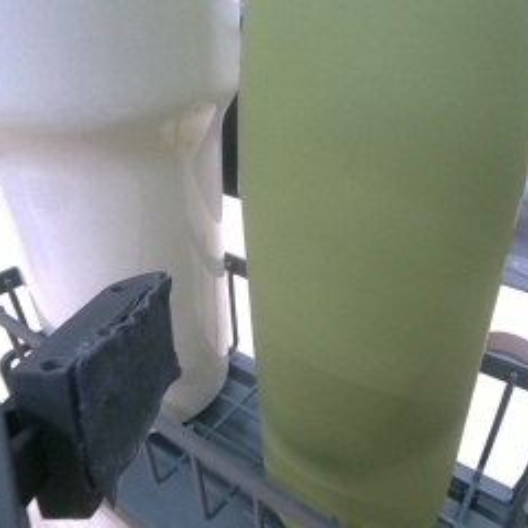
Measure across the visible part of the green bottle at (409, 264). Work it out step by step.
Actual span ~ 6.1 cm
Opposite edges: (249, 264), (502, 264)
Span in the image = 502 - 249 = 253 px
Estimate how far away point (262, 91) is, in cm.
10.0
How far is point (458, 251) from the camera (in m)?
0.101
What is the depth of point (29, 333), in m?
0.182
